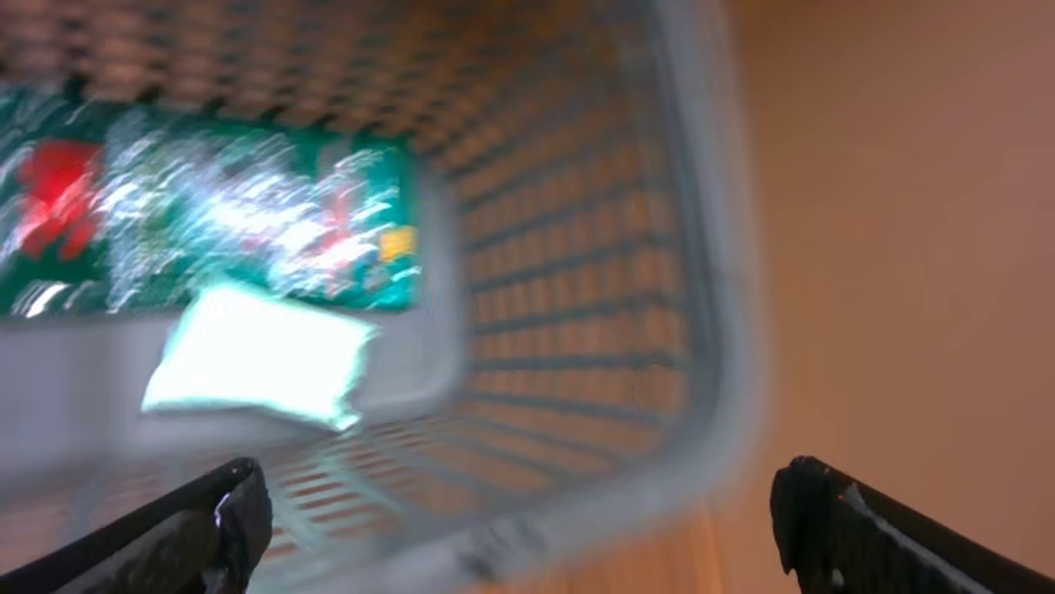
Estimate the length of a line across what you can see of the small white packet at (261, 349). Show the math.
Real size ≈ 7.7 cm
Edges: (256, 408), (267, 296)
Size in the image = √((267 − 256)² + (408 − 296)²) = 113 px
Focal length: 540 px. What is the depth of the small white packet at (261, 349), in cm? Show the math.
Distance = focal length × real size ÷ size in the image = 540 × 7.7 ÷ 113 = 36.8 cm
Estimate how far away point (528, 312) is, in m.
0.39
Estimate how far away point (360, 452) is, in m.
0.35
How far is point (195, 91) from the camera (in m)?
0.32
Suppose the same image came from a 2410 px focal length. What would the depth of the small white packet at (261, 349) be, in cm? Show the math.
Distance = focal length × real size ÷ size in the image = 2410 × 7.7 ÷ 113 = 164.2 cm
